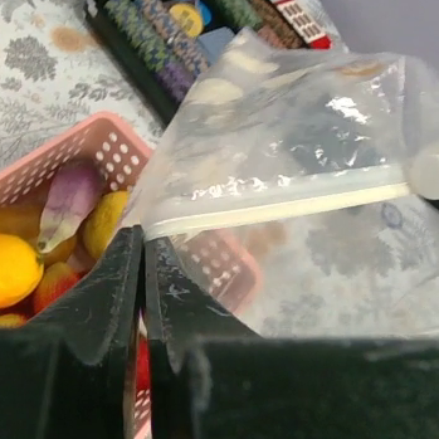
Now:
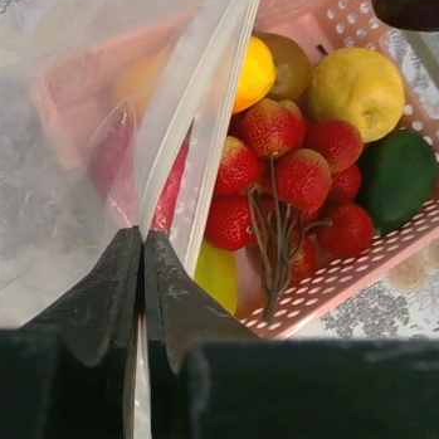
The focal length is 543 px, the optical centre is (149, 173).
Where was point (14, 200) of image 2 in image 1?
out of view
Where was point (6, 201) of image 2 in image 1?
out of view
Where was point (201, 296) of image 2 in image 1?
on the gripper
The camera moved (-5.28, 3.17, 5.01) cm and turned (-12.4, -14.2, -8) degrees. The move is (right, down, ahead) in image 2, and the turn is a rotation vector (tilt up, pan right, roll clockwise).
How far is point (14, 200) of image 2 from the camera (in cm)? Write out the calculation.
Match in image 1: out of view, so can't triangulate
Estimated depth ≈ 34.7 cm
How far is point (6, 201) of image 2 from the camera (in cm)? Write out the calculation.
Match in image 1: out of view, so can't triangulate
Estimated depth ≈ 34.8 cm
